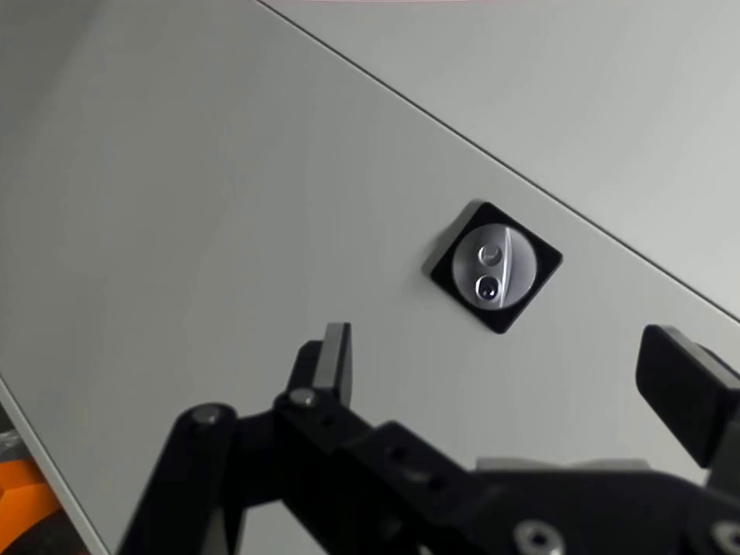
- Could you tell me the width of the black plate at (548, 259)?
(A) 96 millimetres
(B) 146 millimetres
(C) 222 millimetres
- A
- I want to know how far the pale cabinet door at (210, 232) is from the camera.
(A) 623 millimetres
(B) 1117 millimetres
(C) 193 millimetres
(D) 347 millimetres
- A
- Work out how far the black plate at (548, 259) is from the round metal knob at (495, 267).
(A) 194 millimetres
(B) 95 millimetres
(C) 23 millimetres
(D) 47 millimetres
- D
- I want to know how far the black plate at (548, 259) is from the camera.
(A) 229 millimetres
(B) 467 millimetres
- B
